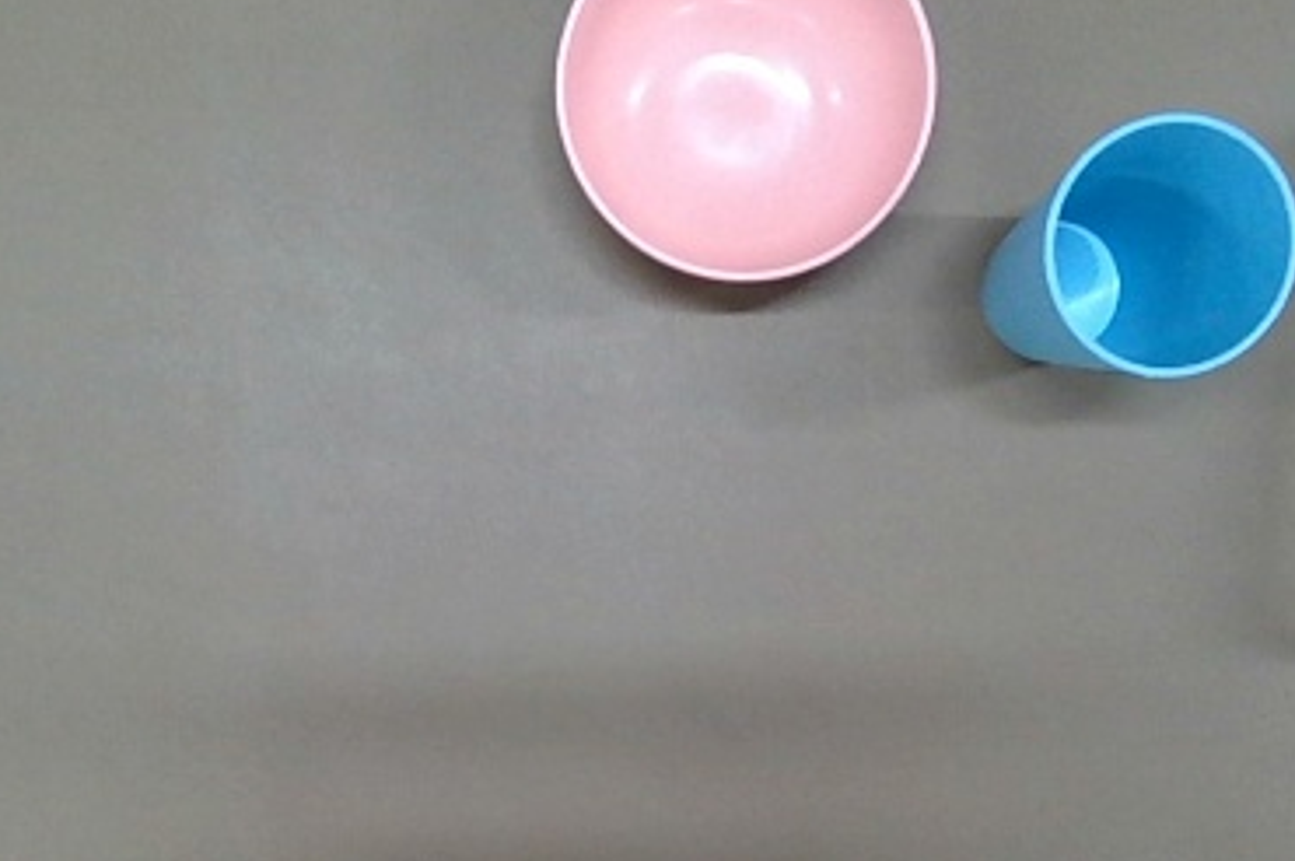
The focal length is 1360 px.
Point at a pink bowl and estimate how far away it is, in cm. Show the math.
Position in the image: (743, 43)
Endpoints: (558, 84), (932, 84)
Span in pixels = 932 - 558 = 374 px
Real span ≈ 13.4 cm
Depth = focal length * real span / span in pixels = 1360 * 13.4 / 374 = 48.7 cm
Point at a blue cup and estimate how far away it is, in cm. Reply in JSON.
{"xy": [1153, 264], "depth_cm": 51.0}
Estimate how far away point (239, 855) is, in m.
0.57
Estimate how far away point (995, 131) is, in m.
0.53
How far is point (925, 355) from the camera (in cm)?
54.3
